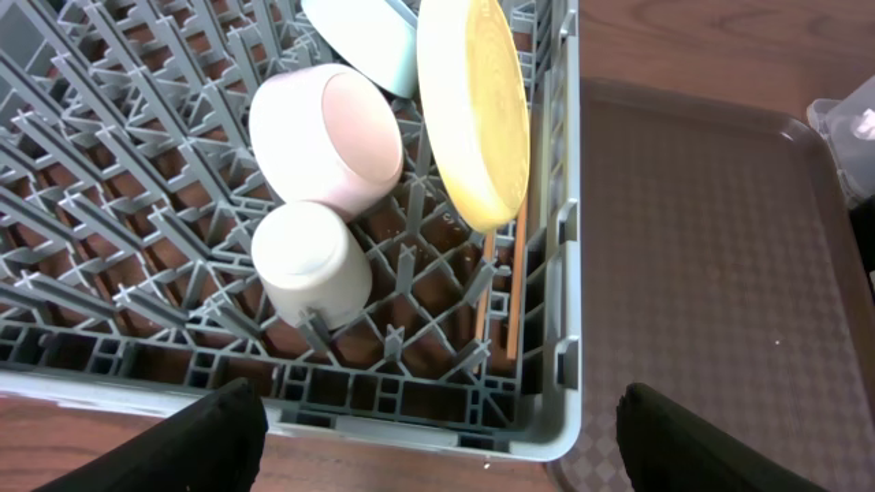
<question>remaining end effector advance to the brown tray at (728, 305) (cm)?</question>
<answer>26 cm forward.</answer>
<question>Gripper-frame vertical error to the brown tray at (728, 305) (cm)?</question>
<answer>Go 15 cm down.</answer>
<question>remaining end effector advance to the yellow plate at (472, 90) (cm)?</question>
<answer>21 cm forward.</answer>
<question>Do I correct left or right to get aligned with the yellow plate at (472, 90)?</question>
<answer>Right!</answer>
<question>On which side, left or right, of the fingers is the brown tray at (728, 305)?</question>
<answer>Easy: right.</answer>
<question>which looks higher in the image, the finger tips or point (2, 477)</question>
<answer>In the image, the finger tips appear higher than point (2, 477).</answer>
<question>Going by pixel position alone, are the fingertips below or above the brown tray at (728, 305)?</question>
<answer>The fingertips appear below the brown tray at (728, 305) in the photo.</answer>
